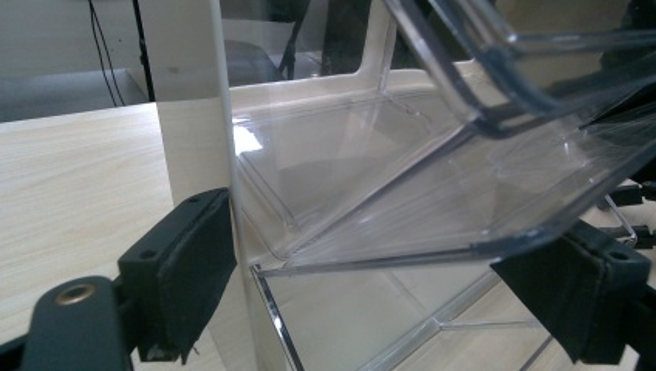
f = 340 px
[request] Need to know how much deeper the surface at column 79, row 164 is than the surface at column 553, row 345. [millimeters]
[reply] 61 millimetres
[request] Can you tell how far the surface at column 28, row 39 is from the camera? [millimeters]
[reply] 1179 millimetres
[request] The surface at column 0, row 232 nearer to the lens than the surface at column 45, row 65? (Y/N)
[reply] Y
